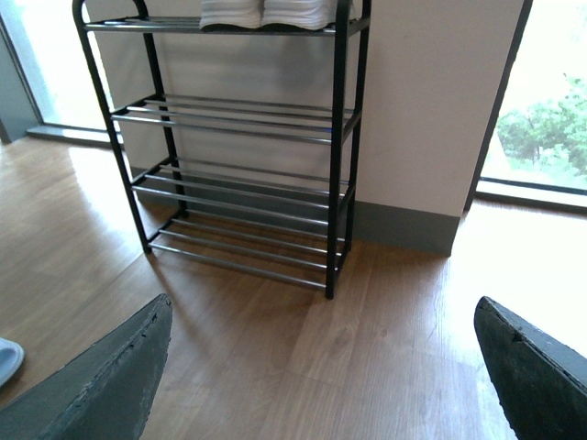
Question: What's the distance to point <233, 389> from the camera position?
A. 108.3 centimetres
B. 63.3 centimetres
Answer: B

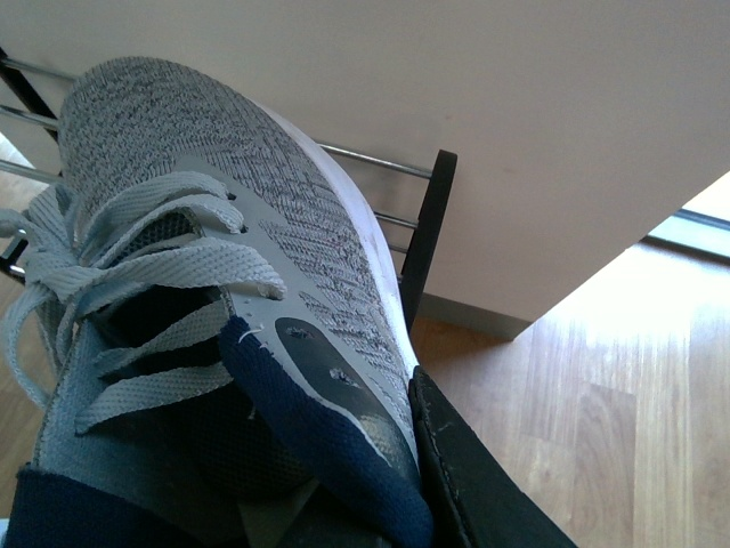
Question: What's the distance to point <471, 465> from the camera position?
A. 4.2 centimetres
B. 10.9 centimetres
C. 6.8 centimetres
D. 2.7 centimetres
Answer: C

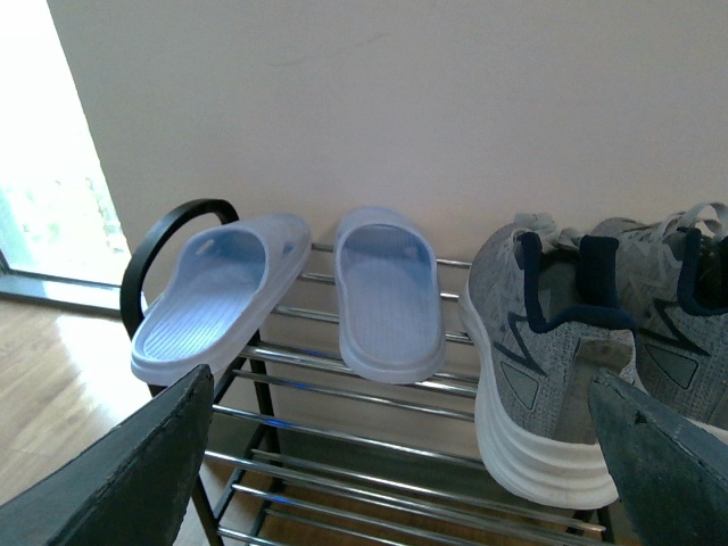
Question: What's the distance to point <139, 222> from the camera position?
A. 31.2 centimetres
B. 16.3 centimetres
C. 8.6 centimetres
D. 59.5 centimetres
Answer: D

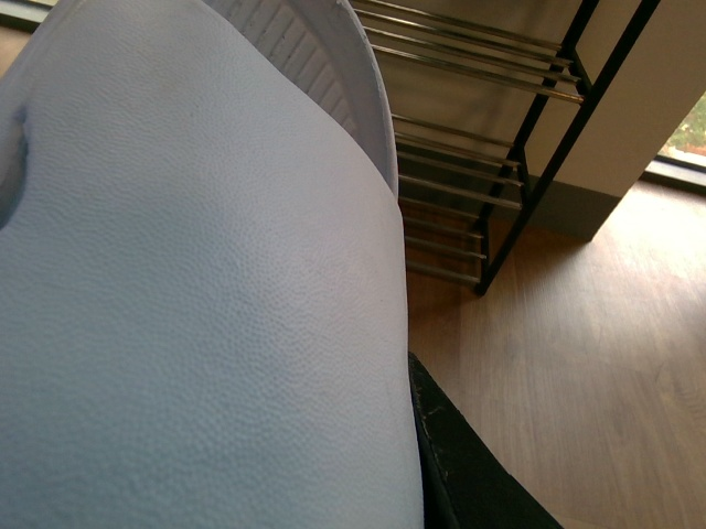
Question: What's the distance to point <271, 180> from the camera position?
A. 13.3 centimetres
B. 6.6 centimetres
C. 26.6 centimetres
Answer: B

